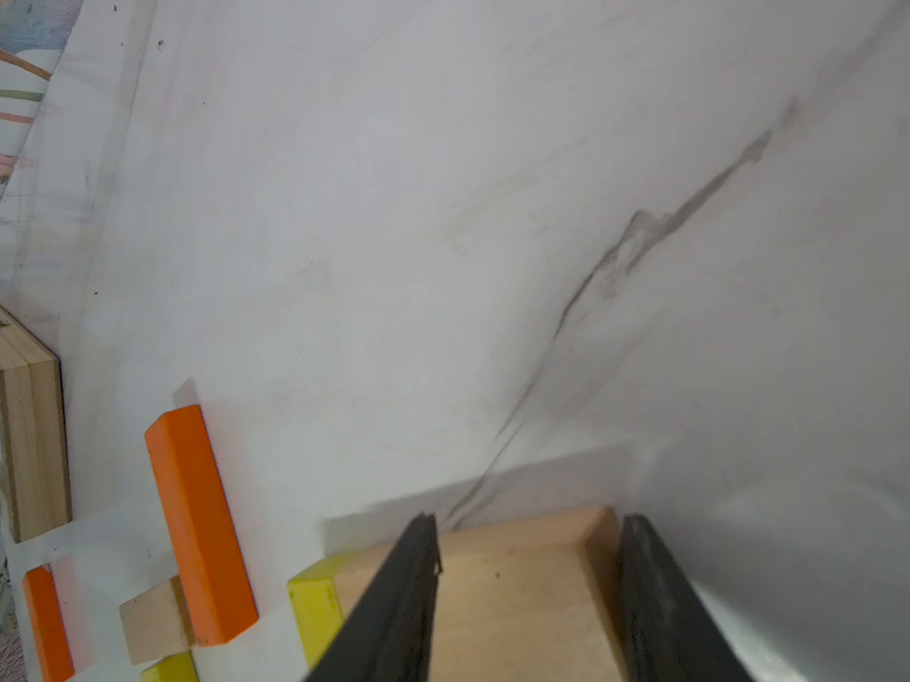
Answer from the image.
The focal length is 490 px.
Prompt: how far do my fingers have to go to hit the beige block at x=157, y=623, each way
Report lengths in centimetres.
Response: For the tool tip to get to the beige block at x=157, y=623, move it 17.0cm to the left, 14.7cm down and 6.9cm forward.

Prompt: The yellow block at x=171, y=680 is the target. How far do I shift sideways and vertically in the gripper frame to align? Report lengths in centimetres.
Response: In the gripper frame, pointing the fingers straight at the yellow block at x=171, y=680 calls for a shift of 16.9cm to the left and 17.7cm down.

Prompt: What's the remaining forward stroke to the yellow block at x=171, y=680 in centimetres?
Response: In the pointing direction, the distance still to close between the jaws and the yellow block at x=171, y=680 is 6.2cm.

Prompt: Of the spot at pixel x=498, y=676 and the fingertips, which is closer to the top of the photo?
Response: The fingertips are closer to the top edge than the spot at pixel x=498, y=676.

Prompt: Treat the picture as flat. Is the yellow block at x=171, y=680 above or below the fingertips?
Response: In the picture, the yellow block at x=171, y=680 is below the fingertips.

